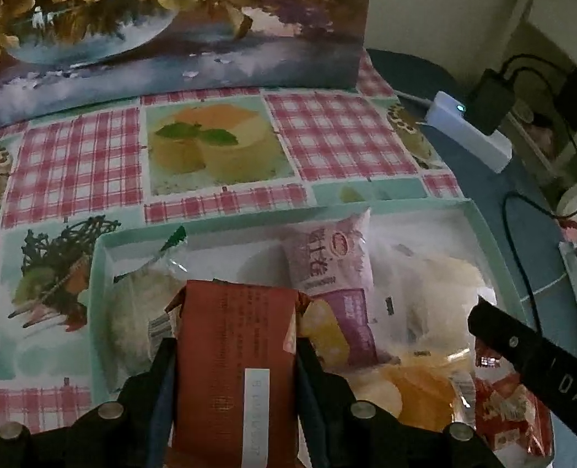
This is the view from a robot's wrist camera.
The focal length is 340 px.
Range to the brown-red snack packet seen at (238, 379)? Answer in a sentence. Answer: The brown-red snack packet seen at (238, 379) appears at a camera distance of 0.094 m.
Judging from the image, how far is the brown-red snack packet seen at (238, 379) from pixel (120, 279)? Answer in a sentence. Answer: The 3D distance between the brown-red snack packet seen at (238, 379) and pixel (120, 279) comes to 0.118 m.
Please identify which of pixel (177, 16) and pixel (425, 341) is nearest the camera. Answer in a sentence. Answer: Looking at pixel (177, 16) and pixel (425, 341), the camera sits closer to pixel (425, 341).
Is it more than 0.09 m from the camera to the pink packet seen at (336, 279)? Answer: yep
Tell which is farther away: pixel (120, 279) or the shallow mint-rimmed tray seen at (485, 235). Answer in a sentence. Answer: Of pixel (120, 279) and the shallow mint-rimmed tray seen at (485, 235), the more distant from the viewpoint is the shallow mint-rimmed tray seen at (485, 235).
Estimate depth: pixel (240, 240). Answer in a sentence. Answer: Along the camera's viewing axis, pixel (240, 240) is 0.222 m out.
